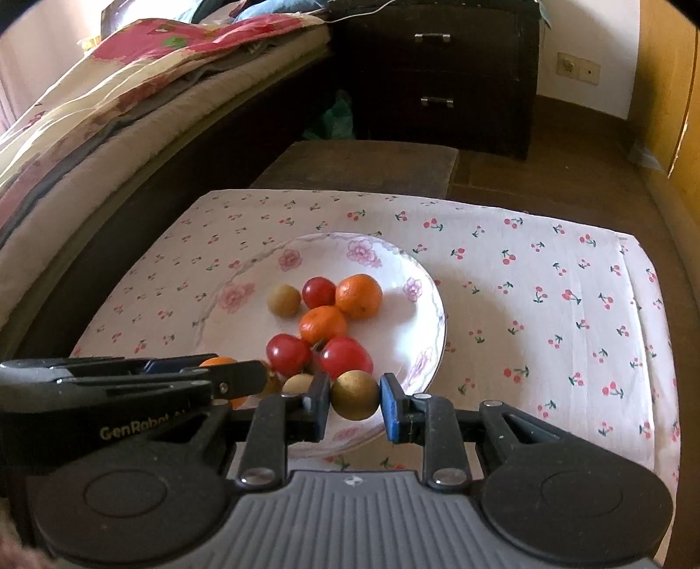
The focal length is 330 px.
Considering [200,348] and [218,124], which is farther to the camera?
[218,124]

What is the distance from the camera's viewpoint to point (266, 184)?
431 mm

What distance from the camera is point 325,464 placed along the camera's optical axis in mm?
194

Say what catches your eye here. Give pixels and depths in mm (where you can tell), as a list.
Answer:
- flowered quilt (175, 48)
- bed (110, 110): 296 mm
- cherry-print cloth (547, 285): 244 mm

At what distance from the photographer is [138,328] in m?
0.29

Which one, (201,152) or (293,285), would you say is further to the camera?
(201,152)

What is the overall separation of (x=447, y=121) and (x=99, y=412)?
990 mm

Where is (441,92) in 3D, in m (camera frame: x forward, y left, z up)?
(0.741, -0.241, 0.584)

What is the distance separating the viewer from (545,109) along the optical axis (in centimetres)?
90.7

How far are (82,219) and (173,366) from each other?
0.31 metres

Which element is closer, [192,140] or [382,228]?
[382,228]

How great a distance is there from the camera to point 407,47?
0.66 meters

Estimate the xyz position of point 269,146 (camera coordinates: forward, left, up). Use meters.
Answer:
(0.614, 0.178, 0.329)

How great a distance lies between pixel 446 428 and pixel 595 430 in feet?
0.57

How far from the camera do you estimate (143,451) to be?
5.6 cm

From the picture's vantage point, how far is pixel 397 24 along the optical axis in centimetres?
61.3

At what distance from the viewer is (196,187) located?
0.46 m

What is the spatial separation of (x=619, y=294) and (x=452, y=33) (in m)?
0.77
